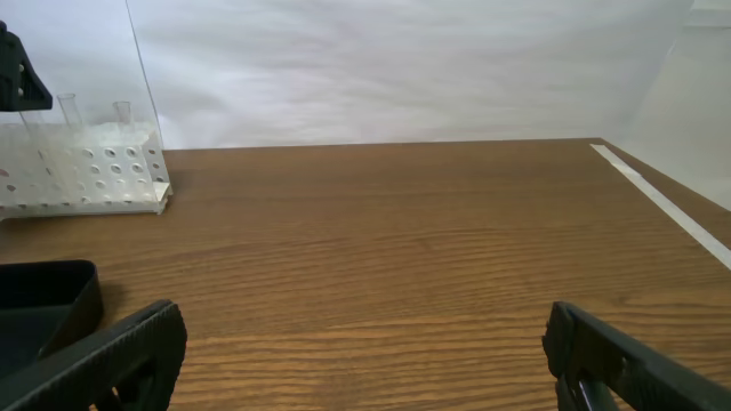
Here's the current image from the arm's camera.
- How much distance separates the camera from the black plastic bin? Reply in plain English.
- Looks like 312 mm.
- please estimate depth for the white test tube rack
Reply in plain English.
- Roughly 406 mm.
